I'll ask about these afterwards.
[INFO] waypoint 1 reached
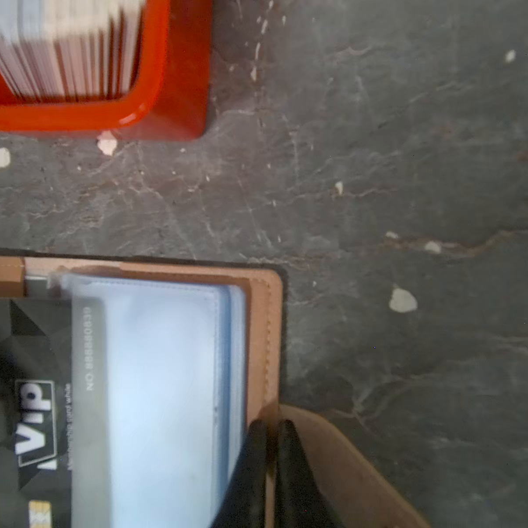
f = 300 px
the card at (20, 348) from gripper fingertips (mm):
92
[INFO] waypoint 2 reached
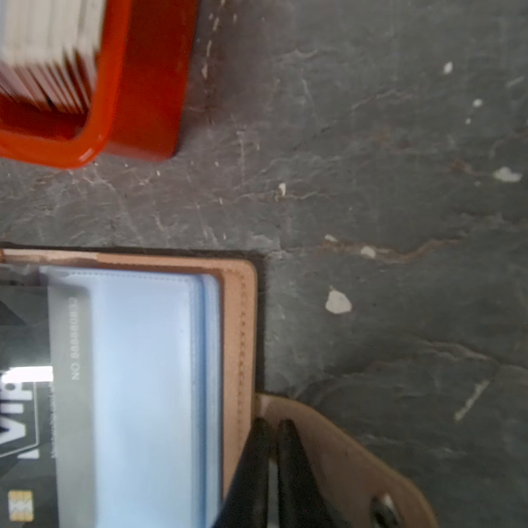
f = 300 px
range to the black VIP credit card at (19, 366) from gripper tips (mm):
90
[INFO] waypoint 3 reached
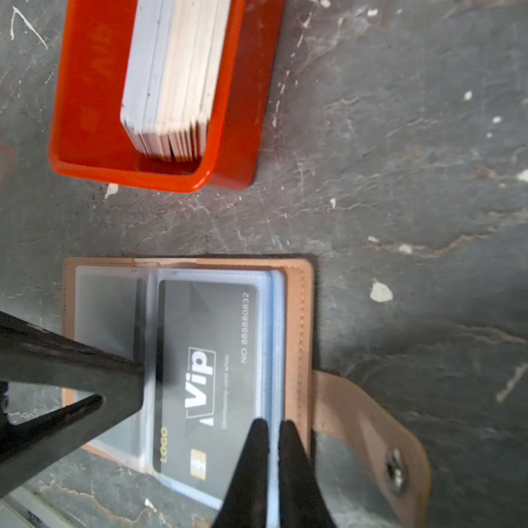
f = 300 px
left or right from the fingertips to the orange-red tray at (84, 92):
left
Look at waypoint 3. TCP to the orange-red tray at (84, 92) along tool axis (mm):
97
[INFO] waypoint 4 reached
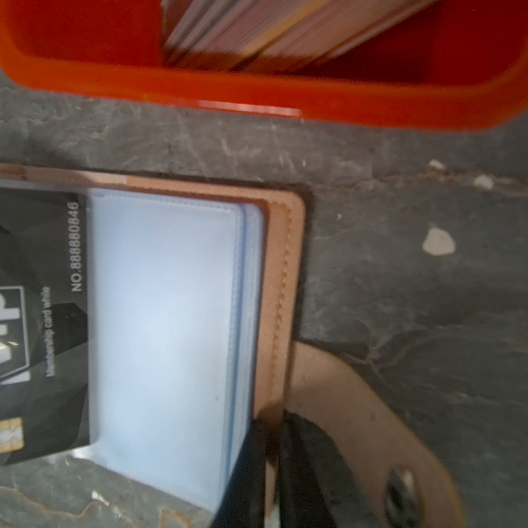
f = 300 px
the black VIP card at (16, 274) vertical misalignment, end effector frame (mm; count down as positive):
-44
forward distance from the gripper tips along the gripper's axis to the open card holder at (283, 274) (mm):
13
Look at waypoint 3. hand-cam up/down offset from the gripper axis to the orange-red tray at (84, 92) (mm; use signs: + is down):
-93
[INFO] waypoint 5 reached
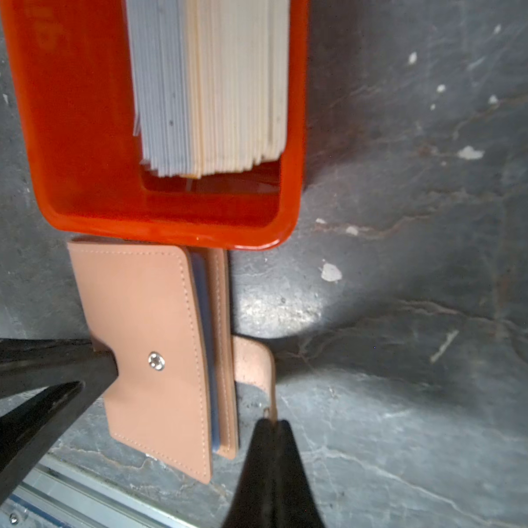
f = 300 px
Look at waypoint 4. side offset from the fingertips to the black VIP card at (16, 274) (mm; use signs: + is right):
-78
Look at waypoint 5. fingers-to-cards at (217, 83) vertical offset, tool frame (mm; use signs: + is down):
-92
